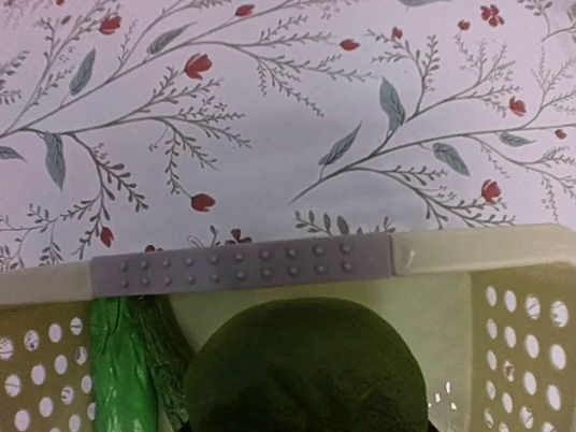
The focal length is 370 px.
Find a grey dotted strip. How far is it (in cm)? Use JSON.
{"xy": [360, 257], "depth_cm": 8.6}
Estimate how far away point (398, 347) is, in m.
0.08
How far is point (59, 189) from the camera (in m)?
0.17
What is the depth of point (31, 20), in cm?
17.4
